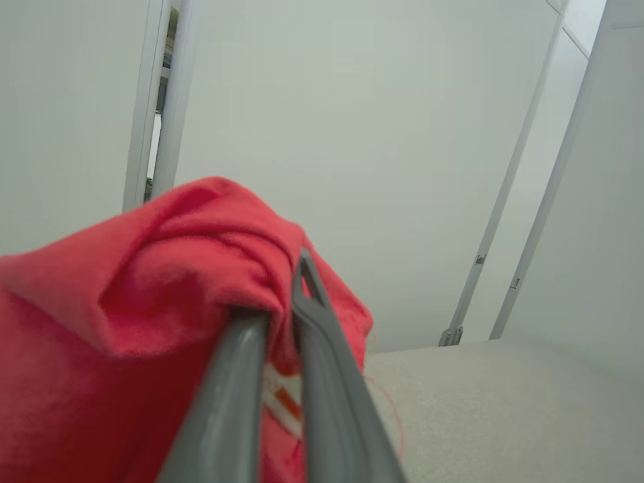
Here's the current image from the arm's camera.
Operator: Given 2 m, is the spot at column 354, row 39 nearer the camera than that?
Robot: yes
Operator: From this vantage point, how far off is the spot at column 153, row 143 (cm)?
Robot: Around 51.9 cm.
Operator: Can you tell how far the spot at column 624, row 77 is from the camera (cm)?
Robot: 85.5 cm or so.
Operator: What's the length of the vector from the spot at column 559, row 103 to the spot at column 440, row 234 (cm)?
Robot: It's about 57.7 cm.
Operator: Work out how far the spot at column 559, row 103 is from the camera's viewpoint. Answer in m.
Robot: Approximately 1.099 m.
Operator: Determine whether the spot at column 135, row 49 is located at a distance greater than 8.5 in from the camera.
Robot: yes
